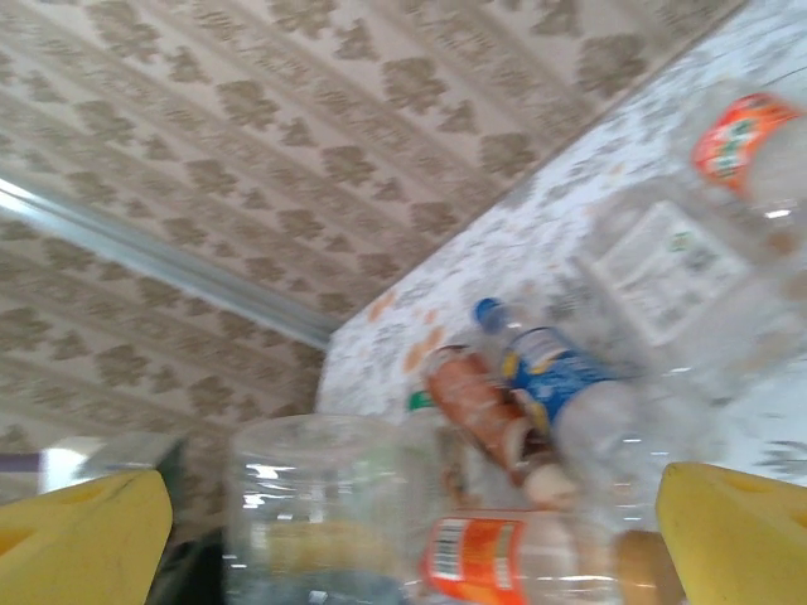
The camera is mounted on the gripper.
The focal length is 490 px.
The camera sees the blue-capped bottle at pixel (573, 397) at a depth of 292 millimetres.
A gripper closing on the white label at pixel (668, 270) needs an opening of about 59 millimetres.
